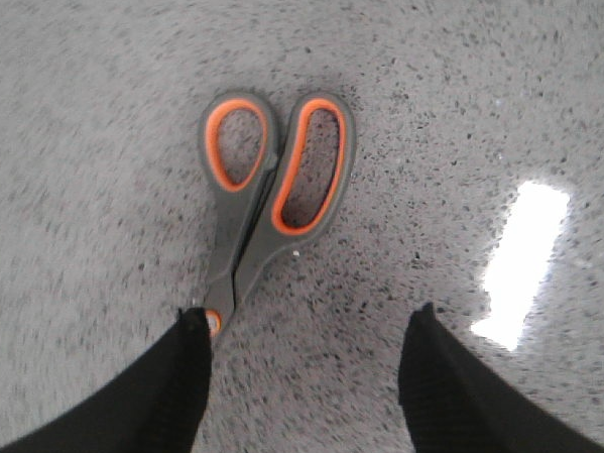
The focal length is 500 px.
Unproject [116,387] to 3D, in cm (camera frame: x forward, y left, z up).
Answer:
(8.1, 2.9, -2.6)

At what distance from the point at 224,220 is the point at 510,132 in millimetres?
139

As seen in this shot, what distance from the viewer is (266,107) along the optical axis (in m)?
0.238

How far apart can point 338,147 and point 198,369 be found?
6.15 inches

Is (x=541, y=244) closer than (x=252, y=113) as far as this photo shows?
Yes

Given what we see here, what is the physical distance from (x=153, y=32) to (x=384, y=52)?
11.9 centimetres

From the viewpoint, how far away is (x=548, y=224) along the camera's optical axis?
0.724 ft

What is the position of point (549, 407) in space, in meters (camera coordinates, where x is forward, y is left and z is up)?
(0.220, -0.107, -0.078)

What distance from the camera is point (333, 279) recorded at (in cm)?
23.8

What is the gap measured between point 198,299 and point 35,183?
4.26 inches

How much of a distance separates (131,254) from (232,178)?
0.215ft

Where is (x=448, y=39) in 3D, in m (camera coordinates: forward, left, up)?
(0.229, -0.068, 0.087)

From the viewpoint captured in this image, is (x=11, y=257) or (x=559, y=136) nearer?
(x=559, y=136)

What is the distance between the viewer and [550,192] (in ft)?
0.723

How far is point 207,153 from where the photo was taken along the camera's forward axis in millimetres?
244

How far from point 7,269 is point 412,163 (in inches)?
8.57

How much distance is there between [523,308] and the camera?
8.76 inches

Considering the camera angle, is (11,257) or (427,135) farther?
(11,257)

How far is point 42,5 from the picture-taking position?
0.267m

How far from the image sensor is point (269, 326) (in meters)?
0.244

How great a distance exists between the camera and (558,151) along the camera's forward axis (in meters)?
0.220
